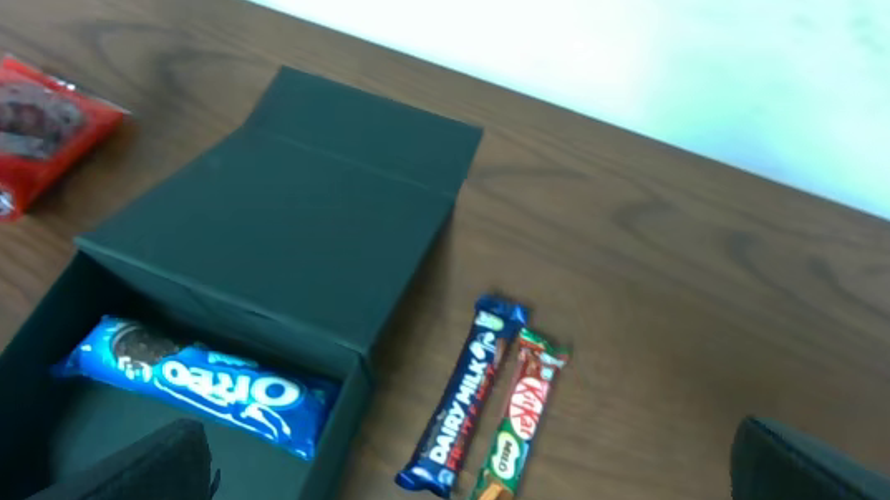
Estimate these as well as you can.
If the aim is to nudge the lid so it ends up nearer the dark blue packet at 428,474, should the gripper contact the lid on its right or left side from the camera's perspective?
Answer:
Left
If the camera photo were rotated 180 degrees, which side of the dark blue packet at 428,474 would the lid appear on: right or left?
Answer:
Right
